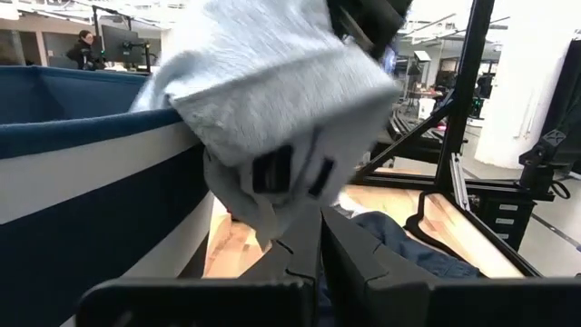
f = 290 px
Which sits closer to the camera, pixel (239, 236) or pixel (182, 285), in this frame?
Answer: Pixel (182, 285).
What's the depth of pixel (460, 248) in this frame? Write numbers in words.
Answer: Six hundred sixty-nine millimetres.
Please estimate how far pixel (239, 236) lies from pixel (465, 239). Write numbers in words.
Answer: Five hundred thirty-eight millimetres.
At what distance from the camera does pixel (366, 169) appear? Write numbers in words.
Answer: Nine hundred eighty-seven millimetres.
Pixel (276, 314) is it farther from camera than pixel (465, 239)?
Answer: Nope.
